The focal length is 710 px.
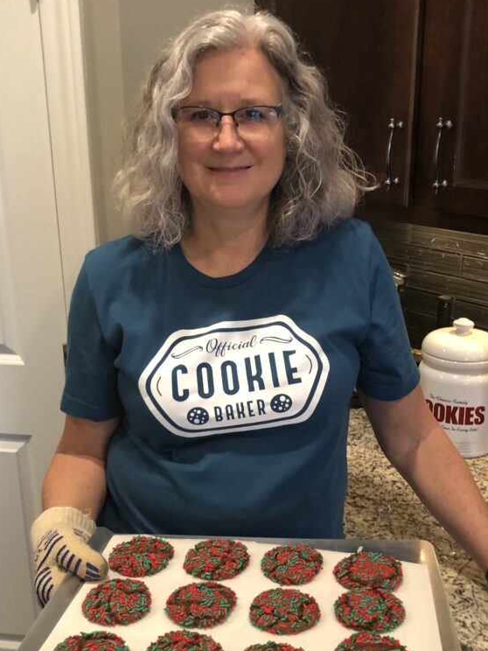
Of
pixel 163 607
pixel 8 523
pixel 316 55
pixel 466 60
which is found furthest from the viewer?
pixel 8 523

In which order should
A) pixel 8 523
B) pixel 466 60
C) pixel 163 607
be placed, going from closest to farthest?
pixel 163 607, pixel 466 60, pixel 8 523

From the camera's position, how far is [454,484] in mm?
1116

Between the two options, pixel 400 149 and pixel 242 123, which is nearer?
pixel 242 123

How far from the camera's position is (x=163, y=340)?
1.10 metres

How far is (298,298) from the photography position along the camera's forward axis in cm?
111

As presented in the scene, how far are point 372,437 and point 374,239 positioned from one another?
2.07 ft

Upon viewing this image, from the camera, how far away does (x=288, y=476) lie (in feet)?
3.52

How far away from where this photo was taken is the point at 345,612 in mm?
973

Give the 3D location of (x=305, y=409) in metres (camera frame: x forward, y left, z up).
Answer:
(1.07, -0.09, -0.13)

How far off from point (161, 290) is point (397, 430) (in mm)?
449

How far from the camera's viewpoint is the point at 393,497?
139 centimetres

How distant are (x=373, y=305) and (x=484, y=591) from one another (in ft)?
1.57

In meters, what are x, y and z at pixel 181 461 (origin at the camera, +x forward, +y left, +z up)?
(1.11, 0.10, -0.21)

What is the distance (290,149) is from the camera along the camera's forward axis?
1.18 m

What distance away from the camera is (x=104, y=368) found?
1.15 metres

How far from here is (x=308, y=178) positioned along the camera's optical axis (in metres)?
1.18

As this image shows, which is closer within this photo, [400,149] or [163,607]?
[163,607]

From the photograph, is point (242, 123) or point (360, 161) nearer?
point (242, 123)

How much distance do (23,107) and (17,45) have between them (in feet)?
0.42

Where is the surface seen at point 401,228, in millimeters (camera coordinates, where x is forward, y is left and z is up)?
(1912, -425, 259)

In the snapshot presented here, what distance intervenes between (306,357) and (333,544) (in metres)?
0.30

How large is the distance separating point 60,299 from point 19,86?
0.49 meters
